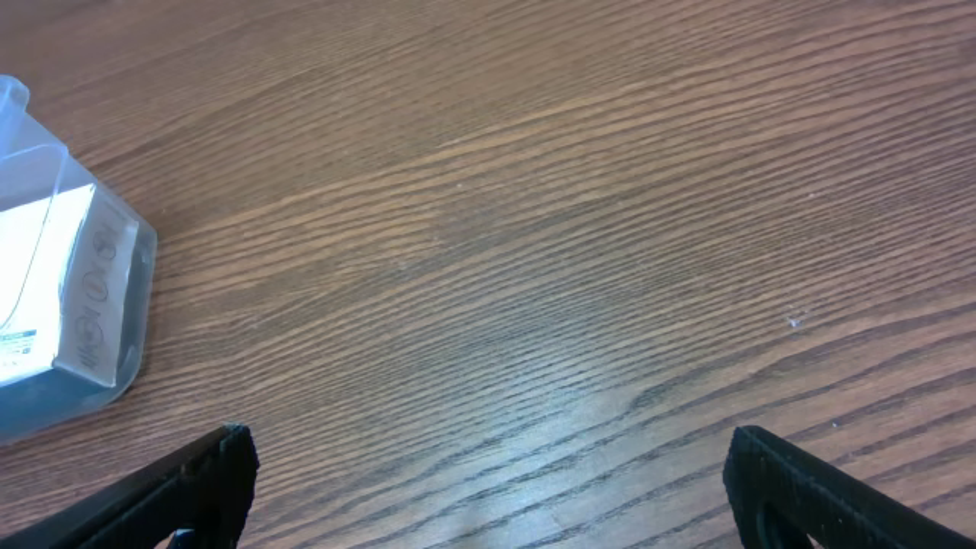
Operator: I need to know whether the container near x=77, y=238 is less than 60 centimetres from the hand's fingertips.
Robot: yes
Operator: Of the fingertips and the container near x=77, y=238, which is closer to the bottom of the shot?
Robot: the fingertips
